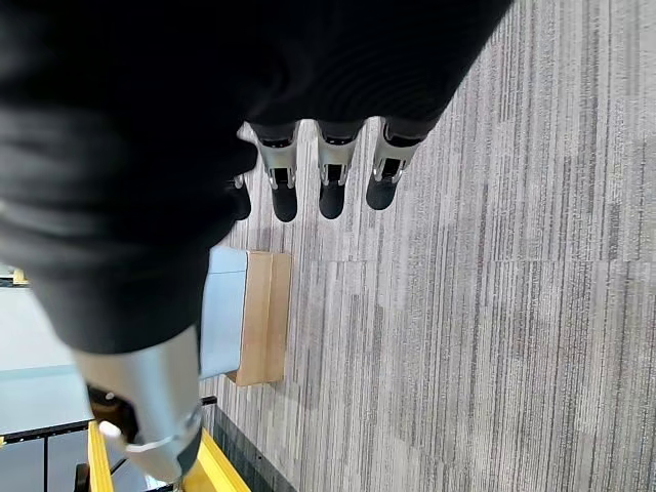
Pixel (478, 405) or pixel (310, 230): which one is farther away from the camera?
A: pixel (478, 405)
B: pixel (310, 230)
B: pixel (310, 230)
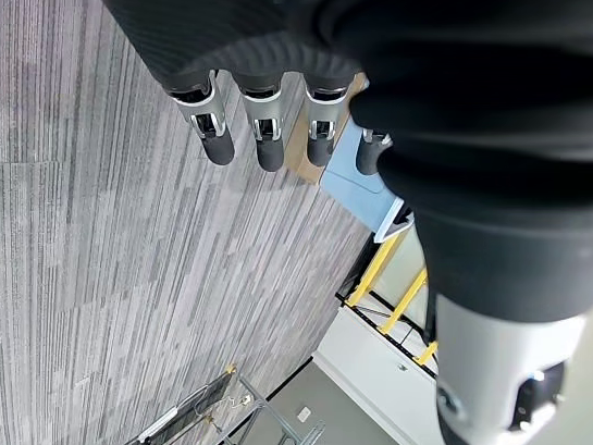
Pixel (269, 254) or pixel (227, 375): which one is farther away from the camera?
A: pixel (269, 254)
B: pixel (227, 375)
B: pixel (227, 375)
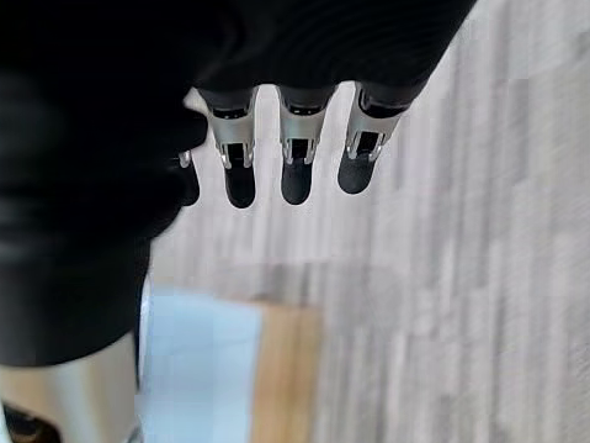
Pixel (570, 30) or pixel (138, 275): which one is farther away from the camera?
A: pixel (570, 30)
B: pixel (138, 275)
A: pixel (570, 30)
